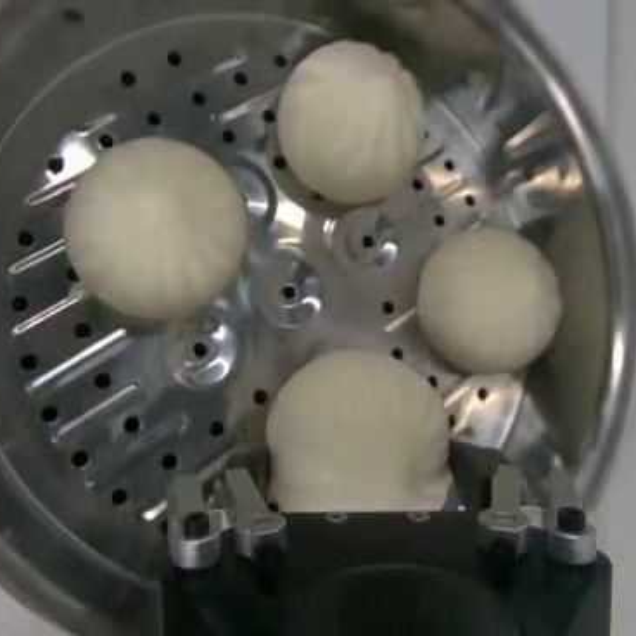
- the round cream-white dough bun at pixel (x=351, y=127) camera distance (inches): 10.1
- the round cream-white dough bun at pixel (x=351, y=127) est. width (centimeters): 6.8
